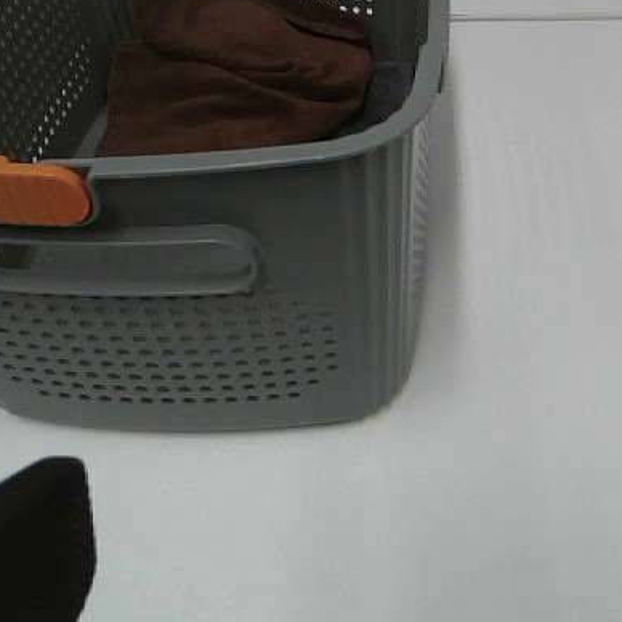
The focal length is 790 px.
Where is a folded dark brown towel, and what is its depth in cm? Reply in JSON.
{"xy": [238, 68], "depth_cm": 48.5}
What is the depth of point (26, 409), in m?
0.38
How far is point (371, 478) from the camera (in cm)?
36.7
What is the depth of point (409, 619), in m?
0.33
